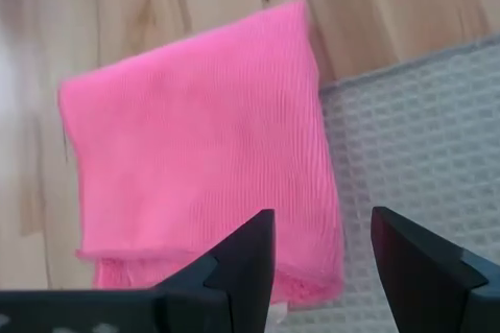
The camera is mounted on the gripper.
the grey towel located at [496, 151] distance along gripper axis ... 0.05 m
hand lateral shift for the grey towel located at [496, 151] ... 0.08 m right
